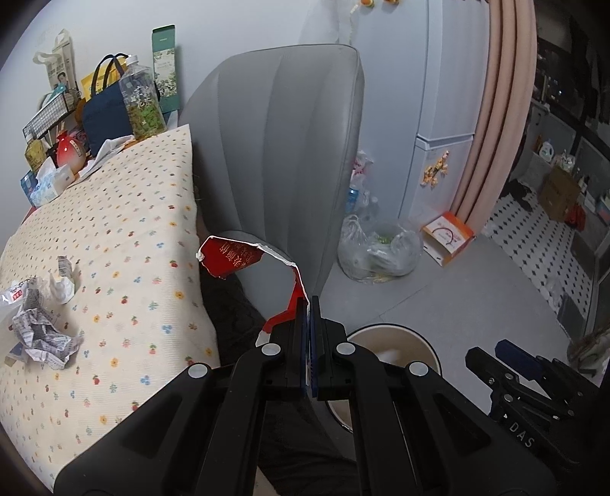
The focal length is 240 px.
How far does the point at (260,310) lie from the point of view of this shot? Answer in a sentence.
The camera is 460 mm from the point at (260,310).

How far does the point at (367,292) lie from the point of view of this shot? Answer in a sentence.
The camera is 964 mm from the point at (367,292).

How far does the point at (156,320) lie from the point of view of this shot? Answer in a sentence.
The camera is 138 mm from the point at (156,320).

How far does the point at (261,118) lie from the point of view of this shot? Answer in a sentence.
The camera is 438 mm from the point at (261,118).

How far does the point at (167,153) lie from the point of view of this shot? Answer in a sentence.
The camera is 346 mm from the point at (167,153).

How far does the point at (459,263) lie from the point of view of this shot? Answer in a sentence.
The camera is 1030 mm from the point at (459,263).

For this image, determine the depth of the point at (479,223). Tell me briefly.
1024 mm, roughly.

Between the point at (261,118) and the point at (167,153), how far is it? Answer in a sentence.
That's roughly 207 mm.

